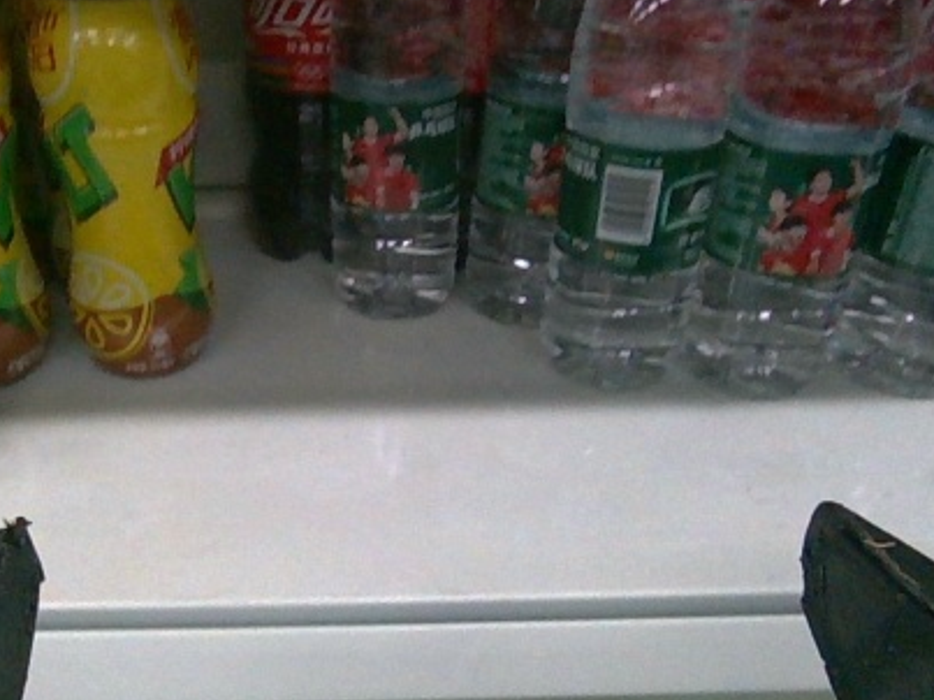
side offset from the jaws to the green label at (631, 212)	11.3 centimeters right
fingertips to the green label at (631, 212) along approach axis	27.8 centimeters
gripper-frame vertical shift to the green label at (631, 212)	6.9 centimeters down
